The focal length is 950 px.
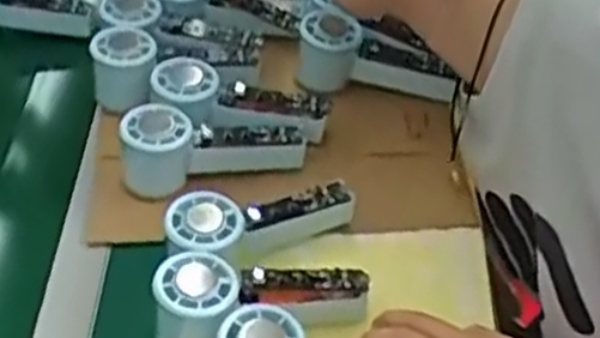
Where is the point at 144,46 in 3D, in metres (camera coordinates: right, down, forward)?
(-0.134, -0.106, 0.818)

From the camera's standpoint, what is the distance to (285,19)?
0.896 metres

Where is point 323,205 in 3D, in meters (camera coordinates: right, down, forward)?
(0.019, 0.028, 0.735)

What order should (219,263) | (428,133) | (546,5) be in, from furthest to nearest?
(428,133) > (219,263) > (546,5)

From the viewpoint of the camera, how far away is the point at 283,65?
87.0cm

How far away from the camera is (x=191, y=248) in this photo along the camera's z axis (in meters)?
0.666

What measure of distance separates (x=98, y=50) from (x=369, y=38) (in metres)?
0.240

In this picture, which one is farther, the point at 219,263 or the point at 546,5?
the point at 219,263

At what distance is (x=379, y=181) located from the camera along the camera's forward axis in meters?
0.802

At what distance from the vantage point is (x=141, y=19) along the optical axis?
0.851 metres

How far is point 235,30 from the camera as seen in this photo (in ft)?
2.874

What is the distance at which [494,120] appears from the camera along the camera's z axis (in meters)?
0.715

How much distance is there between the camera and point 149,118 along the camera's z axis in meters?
0.773

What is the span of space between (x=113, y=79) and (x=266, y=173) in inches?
6.26

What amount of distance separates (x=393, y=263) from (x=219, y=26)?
29.3cm

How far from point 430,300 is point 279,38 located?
0.972 feet

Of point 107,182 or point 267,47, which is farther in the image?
point 267,47

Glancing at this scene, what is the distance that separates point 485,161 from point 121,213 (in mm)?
294

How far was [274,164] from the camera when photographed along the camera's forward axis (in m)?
0.790

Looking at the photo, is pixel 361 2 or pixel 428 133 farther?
pixel 428 133

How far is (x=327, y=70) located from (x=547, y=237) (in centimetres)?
28.7

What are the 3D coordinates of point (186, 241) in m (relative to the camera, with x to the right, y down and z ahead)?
(-0.080, 0.051, 0.672)

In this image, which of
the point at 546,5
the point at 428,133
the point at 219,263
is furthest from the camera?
the point at 428,133
